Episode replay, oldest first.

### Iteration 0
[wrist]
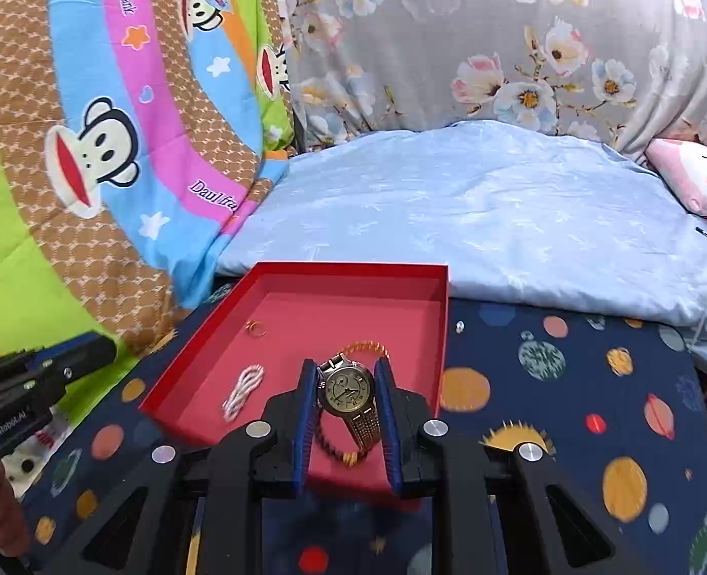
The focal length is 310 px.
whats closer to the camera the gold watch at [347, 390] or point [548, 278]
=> the gold watch at [347, 390]
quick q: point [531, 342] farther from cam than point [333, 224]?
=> no
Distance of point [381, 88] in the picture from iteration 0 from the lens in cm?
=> 91.2 centimeters
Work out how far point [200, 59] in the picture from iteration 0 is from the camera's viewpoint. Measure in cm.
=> 55.9 centimeters

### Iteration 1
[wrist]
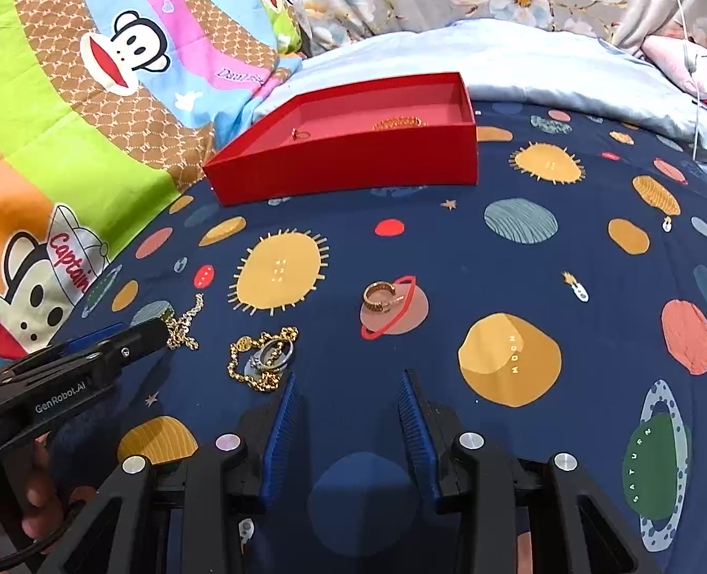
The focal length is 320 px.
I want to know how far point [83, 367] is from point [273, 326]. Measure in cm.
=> 10.5 centimeters
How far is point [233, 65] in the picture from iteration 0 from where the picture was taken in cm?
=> 61.8 centimeters
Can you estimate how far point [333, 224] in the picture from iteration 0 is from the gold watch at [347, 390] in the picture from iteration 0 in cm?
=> 39.6 centimeters
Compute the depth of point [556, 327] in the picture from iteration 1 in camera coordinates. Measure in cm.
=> 13.0 centimeters
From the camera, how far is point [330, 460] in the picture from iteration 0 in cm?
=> 21.6 centimeters
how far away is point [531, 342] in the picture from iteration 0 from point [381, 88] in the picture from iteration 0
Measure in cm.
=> 96.9 centimeters
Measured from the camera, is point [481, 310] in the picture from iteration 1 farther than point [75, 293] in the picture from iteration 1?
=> no
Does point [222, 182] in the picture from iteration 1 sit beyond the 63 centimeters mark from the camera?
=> no
